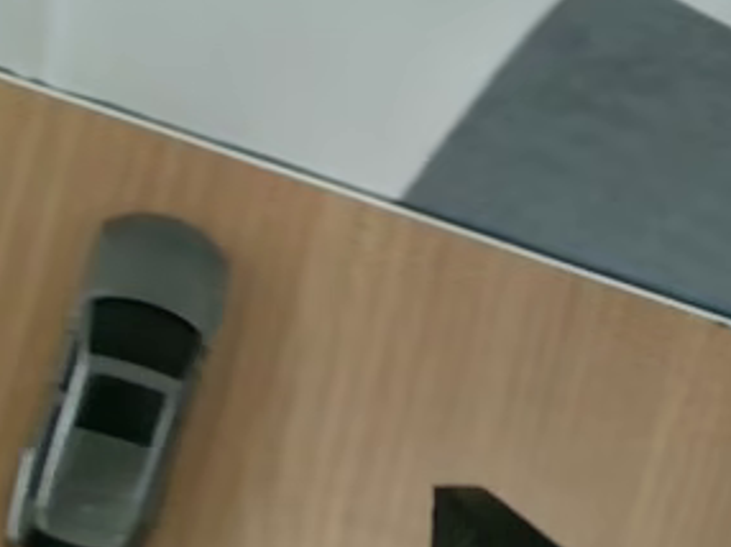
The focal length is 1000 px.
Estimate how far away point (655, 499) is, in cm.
21.2
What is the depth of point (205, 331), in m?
0.181
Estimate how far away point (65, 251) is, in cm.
19.5
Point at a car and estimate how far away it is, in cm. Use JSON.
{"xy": [90, 486], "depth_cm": 17.0}
